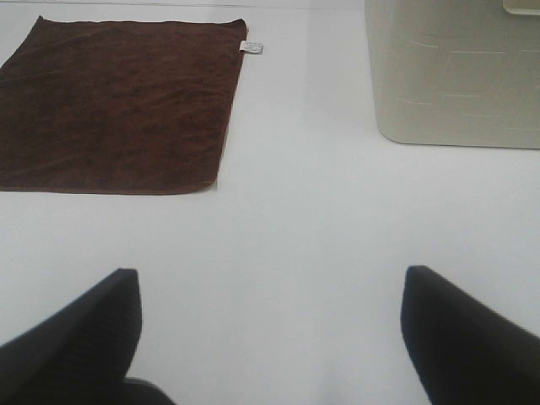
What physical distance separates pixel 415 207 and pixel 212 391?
255 millimetres

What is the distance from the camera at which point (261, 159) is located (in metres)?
0.471

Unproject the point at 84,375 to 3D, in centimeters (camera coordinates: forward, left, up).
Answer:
(8.6, 3.8, -3.8)

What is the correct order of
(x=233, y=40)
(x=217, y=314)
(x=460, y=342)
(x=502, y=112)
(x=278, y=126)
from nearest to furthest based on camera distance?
(x=460, y=342) < (x=217, y=314) < (x=502, y=112) < (x=278, y=126) < (x=233, y=40)

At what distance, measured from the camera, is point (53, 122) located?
508mm

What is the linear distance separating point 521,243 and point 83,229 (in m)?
0.418

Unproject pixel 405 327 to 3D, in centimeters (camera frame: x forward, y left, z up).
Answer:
(12.0, -3.8, -3.9)

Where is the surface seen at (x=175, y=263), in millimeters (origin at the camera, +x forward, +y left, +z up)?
(391, 88, -70)

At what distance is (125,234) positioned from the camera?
41.2 cm

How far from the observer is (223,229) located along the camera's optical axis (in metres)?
0.413

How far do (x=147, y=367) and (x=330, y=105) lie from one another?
1.167 ft

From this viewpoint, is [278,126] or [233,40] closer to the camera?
[278,126]

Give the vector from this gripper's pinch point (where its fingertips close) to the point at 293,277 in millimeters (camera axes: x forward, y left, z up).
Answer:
(259, -20, -49)

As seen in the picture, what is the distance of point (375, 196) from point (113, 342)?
0.367 metres

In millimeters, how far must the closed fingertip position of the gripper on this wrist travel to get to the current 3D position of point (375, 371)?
248

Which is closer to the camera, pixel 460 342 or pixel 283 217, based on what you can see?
pixel 460 342

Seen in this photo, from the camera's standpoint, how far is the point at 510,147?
0.465 meters

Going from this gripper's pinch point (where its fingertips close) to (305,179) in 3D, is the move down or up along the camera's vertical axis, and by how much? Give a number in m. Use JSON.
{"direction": "up", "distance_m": 0.041}

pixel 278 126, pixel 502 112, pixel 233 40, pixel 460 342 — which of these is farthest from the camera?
pixel 233 40

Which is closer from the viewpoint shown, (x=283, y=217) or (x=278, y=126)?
(x=283, y=217)

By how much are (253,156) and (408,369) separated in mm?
261

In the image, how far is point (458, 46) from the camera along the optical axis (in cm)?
36.9

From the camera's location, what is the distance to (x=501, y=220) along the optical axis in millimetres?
414

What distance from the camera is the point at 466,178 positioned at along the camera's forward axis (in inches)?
17.64

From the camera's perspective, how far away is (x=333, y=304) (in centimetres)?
36.3

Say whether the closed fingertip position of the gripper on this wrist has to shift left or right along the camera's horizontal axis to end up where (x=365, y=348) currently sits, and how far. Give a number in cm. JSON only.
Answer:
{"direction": "right", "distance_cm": 7.6}

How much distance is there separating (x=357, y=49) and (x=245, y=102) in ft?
0.629
